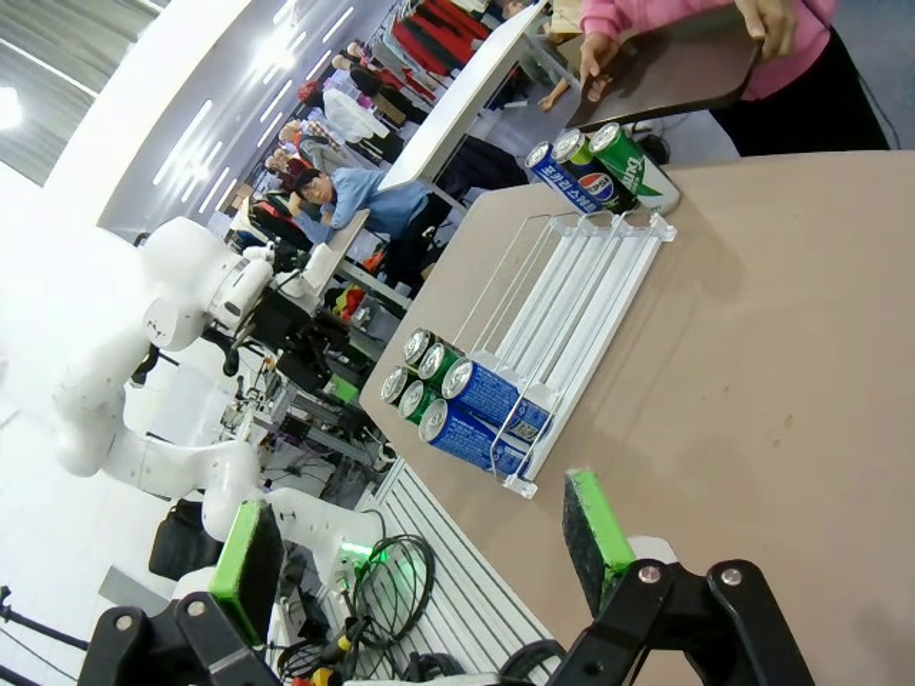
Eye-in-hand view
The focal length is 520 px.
How much jaw opening does the blue can @ <478, 389> require?
5.2 centimeters

How long is the blue can @ <478, 389>, measured along its longest visible side?
13.8 centimeters

